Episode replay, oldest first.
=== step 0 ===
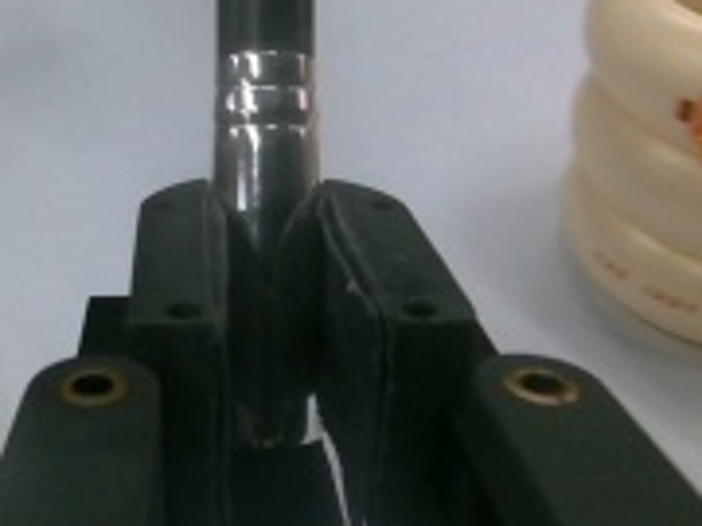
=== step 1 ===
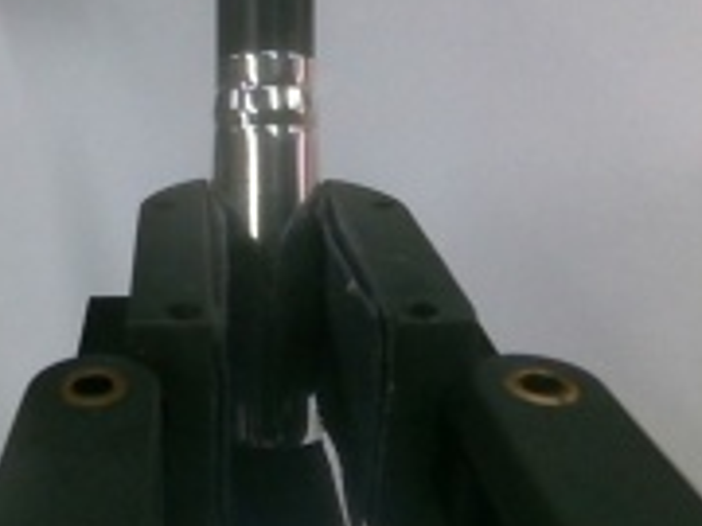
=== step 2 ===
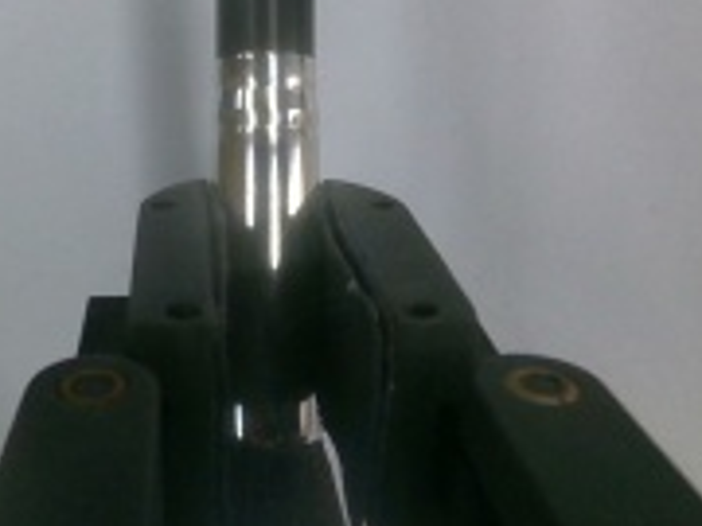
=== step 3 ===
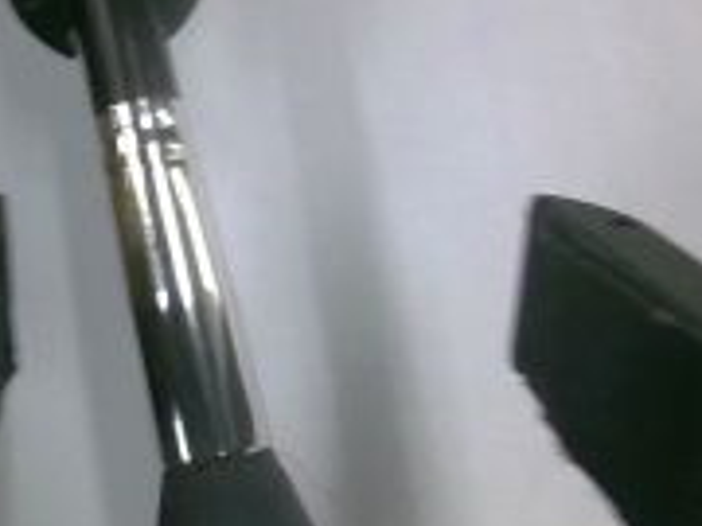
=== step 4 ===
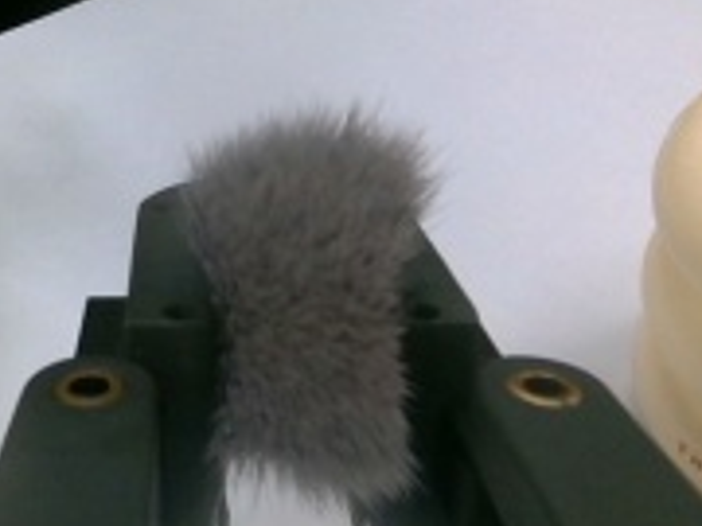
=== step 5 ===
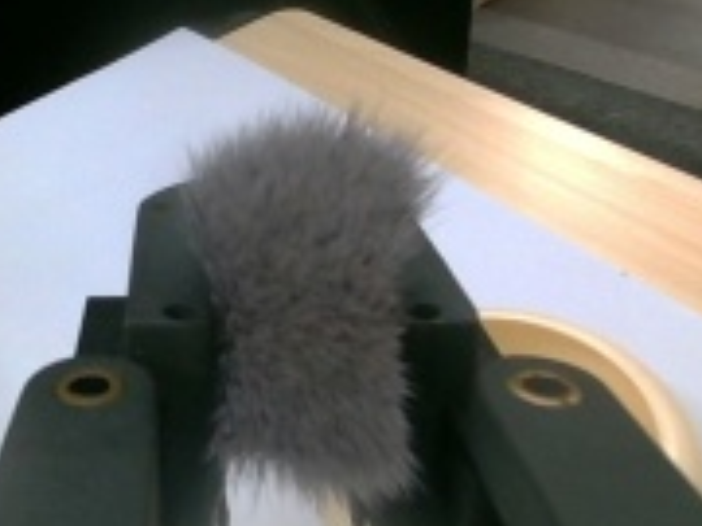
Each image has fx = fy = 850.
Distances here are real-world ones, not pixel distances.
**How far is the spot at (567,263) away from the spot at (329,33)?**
roughly 31.9 cm

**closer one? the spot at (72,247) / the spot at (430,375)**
It's the spot at (430,375).

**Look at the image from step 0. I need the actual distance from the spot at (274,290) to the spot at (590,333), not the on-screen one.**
Close to 20.7 cm.

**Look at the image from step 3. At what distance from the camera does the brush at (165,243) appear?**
It's 8.1 cm away.

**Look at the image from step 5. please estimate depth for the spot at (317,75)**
I'd estimate 61.3 cm.

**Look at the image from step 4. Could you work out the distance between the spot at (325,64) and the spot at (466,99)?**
About 8.0 cm apart.

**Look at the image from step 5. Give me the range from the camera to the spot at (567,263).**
Close to 42.4 cm.

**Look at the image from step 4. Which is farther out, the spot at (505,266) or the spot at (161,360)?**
The spot at (505,266).

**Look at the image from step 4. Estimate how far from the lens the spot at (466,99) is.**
39.9 cm, roughly.

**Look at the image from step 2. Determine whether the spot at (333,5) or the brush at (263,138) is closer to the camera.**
Going with the brush at (263,138).

